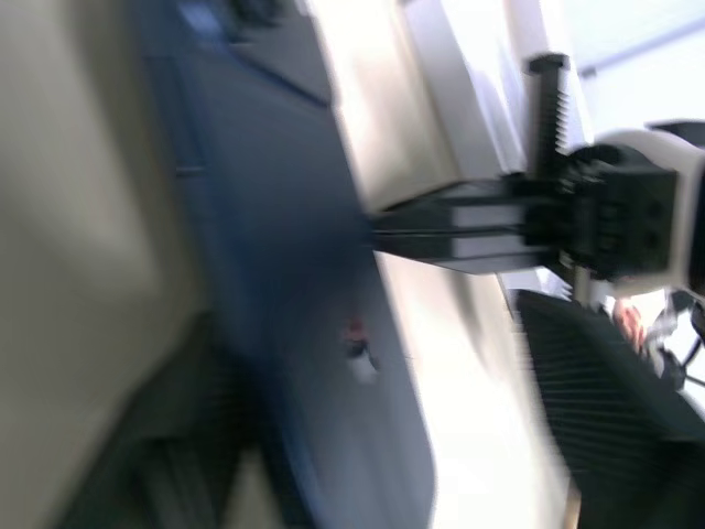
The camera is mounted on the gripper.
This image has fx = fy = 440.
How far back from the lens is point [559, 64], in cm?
14.8 centimeters
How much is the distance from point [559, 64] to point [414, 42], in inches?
3.4 inches
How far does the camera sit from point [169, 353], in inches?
3.1 inches
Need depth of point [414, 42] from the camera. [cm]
21.3 centimeters
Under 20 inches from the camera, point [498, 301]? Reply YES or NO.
YES
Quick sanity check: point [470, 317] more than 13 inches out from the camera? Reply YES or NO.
NO
